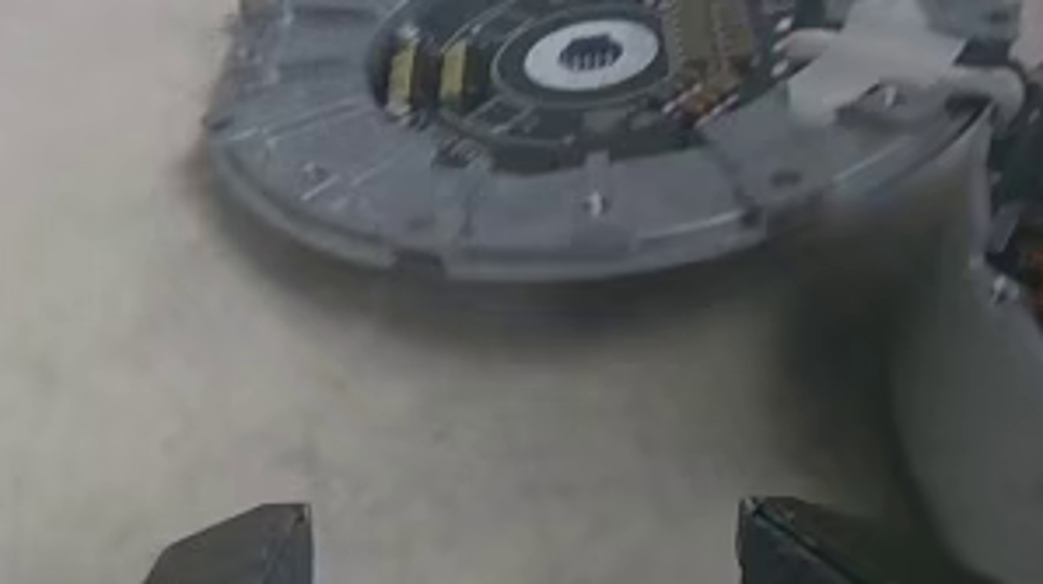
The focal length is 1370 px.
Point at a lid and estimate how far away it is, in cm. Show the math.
Pixel: (579, 71)
Edges: (208, 118), (1012, 7)
Size in the image = √((1012 − 208)² + (118 − 7)²) = 812 px
Real size ≈ 8.1 cm
Depth = focal length × real size ÷ size in the image = 1370 × 8.1 ÷ 812 = 13.7 cm
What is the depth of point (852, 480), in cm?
12.5
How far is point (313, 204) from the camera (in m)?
0.131
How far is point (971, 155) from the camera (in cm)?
12.0
